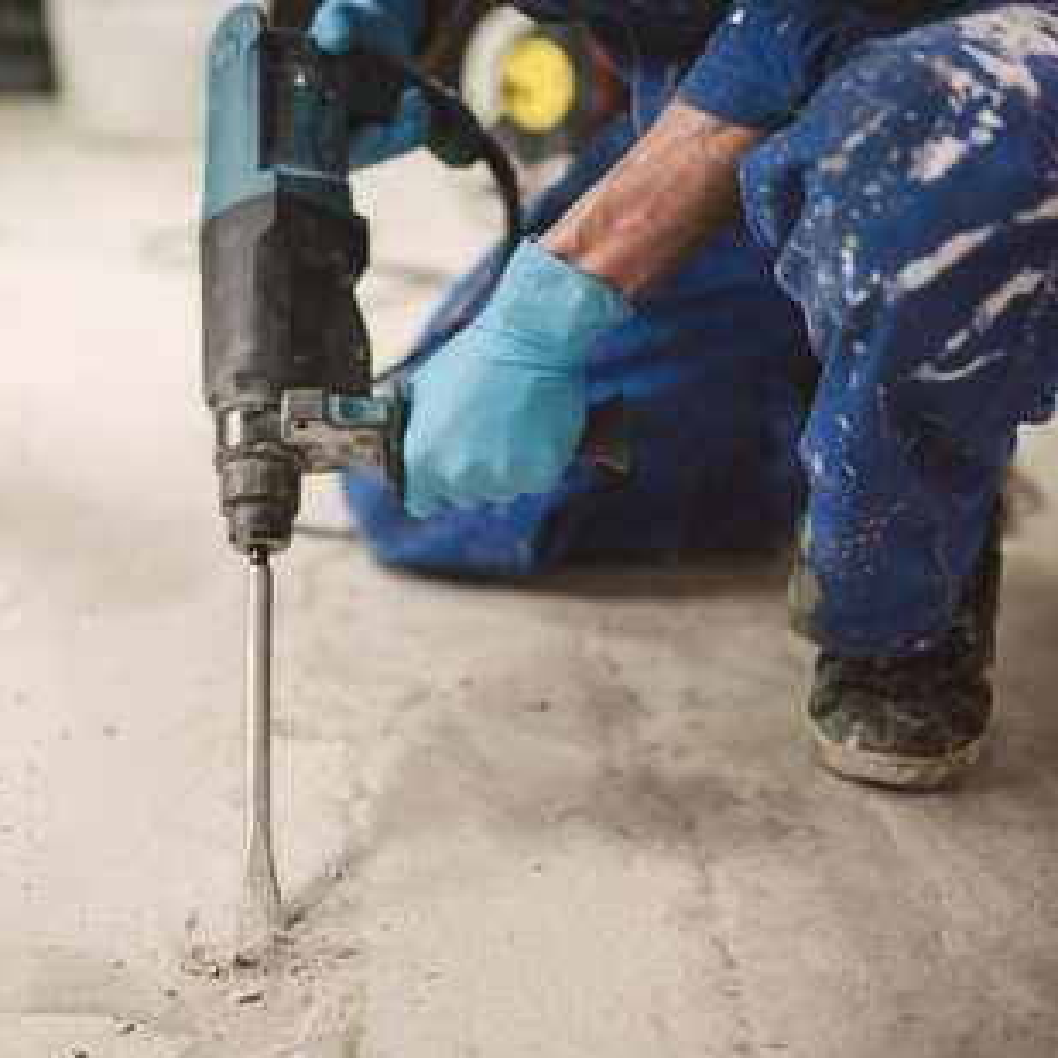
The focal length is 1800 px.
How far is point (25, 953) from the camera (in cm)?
100.1
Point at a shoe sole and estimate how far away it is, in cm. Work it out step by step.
Location: (895, 765)
Edge pixels: (816, 754), (967, 768)
Apparent size = sqrt((967 - 816)^2 + (768 - 754)^2) = 152 px
Real size ≈ 9.4 cm
Distance = focal length * real size / apparent size = 1800 * 9.4 / 152 = 111.3 cm
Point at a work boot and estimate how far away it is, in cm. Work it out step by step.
Location: (915, 696)
Edge pixels: (844, 775), (1001, 505)
Apparent size = sqrt((1001 - 844)^2 + (775 - 505)^2) = 312 px
Real size ≈ 19.5 cm
Distance = focal length * real size / apparent size = 1800 * 19.5 / 312 = 112.5 cm
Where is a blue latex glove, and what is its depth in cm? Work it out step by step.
Location: (508, 388)
Edge pixels: (429, 515), (580, 272)
Apparent size = sqrt((580 - 429)^2 + (515 - 272)^2) = 286 px
Real size ≈ 16.6 cm
Distance = focal length * real size / apparent size = 1800 * 16.6 / 286 = 104.5 cm
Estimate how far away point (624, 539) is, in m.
1.395
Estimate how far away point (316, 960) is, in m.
0.999
